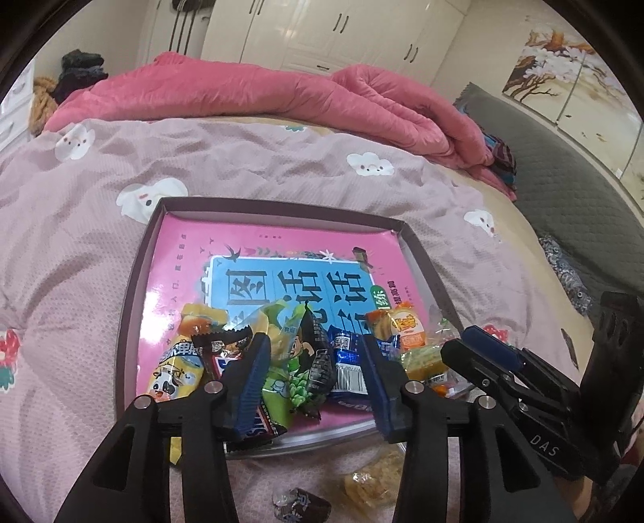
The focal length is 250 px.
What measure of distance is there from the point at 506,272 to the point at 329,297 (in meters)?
0.388

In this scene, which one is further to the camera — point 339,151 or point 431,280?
point 339,151

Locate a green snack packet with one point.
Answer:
(282, 374)

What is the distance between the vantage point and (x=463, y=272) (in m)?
0.323

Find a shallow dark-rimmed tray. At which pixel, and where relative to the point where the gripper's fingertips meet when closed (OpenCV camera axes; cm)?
(131, 306), offset (-13.7, -1.2, 1.5)

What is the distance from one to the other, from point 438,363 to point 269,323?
5.02 inches

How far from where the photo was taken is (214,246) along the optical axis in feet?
0.746

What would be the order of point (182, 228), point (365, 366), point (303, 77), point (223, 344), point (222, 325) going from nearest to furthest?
point (365, 366), point (223, 344), point (222, 325), point (182, 228), point (303, 77)

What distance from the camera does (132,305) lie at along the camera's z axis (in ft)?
0.482

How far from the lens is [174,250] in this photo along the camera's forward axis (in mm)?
207

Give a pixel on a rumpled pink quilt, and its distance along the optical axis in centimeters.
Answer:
(242,93), 45.6 centimeters

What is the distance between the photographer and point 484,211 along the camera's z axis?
441 millimetres

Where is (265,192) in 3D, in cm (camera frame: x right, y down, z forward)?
(-6.5, -10.6, 30.0)

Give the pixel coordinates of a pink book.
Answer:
[189, 250]

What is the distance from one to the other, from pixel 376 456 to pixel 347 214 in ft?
0.828

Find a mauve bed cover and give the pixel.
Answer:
(81, 201)

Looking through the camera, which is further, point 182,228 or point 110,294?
point 182,228

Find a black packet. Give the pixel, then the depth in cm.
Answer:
(320, 354), 14.3 cm

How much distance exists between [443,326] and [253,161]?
32.3 cm

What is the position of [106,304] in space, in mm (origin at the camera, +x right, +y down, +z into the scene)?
(-176, 24, 151)

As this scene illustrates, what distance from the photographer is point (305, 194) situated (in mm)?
315

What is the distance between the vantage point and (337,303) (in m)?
0.233

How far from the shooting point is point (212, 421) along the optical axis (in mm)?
61
